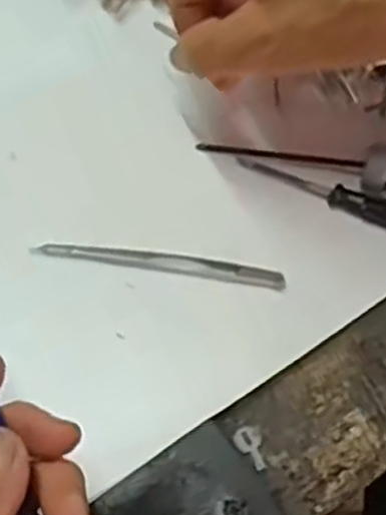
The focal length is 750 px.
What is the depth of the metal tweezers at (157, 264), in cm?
32.3
